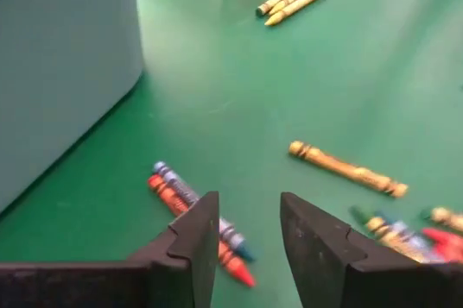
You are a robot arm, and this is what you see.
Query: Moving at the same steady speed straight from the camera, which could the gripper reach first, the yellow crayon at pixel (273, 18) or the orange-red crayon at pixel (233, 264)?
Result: The orange-red crayon
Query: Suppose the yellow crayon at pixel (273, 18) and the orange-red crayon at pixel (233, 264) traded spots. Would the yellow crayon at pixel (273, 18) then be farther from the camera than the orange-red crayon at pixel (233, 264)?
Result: No
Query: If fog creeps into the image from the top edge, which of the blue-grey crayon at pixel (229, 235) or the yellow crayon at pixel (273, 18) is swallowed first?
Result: The yellow crayon
